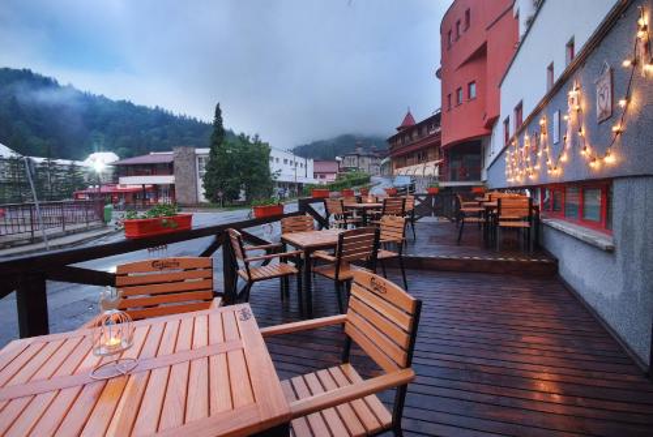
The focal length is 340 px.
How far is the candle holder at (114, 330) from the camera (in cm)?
136.0
